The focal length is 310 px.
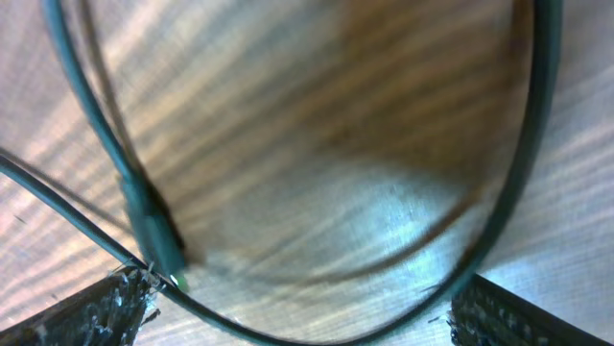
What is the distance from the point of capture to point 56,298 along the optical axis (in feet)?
0.491

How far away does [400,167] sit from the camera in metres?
0.080

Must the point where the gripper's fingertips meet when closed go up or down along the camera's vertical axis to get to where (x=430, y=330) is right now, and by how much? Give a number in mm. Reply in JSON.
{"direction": "down", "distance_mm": 22}

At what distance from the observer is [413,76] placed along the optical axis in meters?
0.069

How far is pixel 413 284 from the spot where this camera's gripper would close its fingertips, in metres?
0.036

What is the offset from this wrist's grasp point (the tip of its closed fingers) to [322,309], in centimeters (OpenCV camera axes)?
(0.7, 1.7, 2.1)

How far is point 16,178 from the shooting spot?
0.110 m

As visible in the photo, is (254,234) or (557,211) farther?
(254,234)

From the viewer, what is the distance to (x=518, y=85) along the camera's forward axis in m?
0.066

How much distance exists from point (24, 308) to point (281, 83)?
188 mm

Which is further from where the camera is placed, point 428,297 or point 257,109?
point 428,297

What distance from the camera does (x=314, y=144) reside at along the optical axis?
0.269 feet

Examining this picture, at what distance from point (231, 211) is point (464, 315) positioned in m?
0.076

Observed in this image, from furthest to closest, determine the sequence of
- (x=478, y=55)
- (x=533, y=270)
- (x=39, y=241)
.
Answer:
(x=39, y=241)
(x=533, y=270)
(x=478, y=55)

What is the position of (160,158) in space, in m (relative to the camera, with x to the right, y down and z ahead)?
(-0.043, -0.004, 0.094)

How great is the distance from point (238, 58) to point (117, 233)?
0.085 meters

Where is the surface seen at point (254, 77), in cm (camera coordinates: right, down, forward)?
(-1.2, -2.3, 7.6)

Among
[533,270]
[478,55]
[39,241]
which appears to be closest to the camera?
[478,55]

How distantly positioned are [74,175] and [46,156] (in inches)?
0.41

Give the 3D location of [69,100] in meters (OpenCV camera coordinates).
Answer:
(-0.068, -0.021, 0.090)

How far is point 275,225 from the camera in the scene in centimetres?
9.9

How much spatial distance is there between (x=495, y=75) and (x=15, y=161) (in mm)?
148

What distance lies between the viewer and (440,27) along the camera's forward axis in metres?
0.063

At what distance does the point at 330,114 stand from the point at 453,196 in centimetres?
3.9

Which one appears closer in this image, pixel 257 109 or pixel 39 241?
pixel 257 109

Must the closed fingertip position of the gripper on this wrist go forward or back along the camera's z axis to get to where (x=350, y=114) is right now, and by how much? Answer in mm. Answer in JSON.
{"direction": "back", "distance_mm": 19}

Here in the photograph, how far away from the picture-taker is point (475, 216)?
0.274 ft
